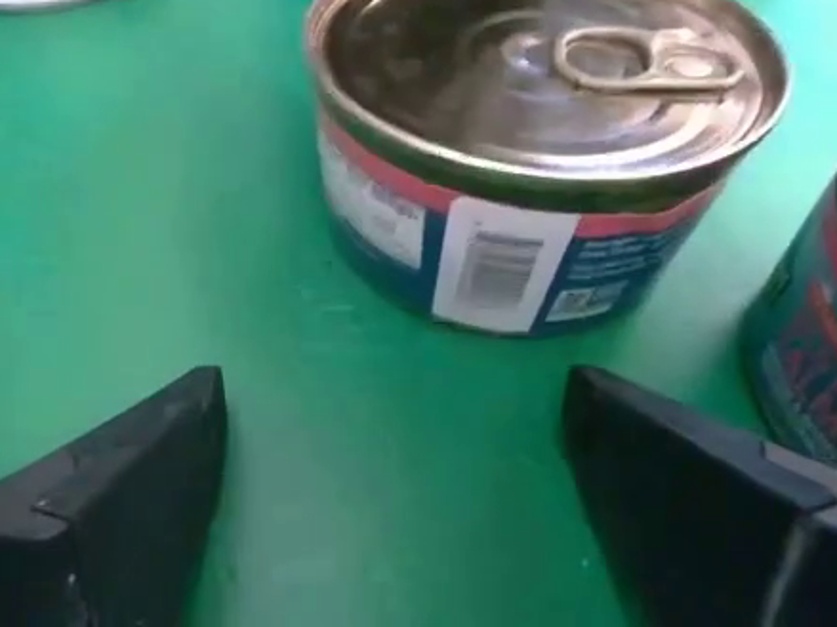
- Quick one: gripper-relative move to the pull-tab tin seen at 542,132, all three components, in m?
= right by 0.021, then up by 0.044, then forward by 0.004
